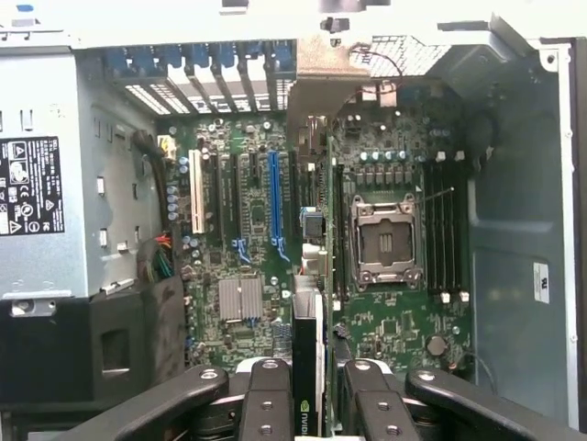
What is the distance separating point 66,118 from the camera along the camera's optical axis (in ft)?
0.781

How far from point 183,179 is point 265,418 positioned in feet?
1.102

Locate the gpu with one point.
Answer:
(309, 318)

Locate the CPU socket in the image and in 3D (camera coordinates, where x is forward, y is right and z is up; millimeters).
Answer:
(386,241), at (386, 100, -18)

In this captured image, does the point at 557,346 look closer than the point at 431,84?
Yes

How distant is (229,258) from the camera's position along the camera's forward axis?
0.386m

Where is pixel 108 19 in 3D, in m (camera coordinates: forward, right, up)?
(0.232, -0.120, 0.133)

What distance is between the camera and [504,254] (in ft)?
1.077

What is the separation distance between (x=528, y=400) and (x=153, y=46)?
40.8 cm

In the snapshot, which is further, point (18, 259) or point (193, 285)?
point (193, 285)

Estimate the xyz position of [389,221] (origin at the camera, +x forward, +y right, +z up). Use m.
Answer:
(0.385, 0.103, 0.003)

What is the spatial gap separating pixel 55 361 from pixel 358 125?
33.5 centimetres

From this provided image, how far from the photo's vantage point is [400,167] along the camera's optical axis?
1.266ft

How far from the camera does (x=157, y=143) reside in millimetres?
382

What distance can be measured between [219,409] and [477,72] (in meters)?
0.319

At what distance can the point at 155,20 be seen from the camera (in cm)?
23.2

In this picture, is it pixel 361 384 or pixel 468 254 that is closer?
pixel 361 384

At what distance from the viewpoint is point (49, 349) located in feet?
0.783

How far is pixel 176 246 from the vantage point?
14.48 inches
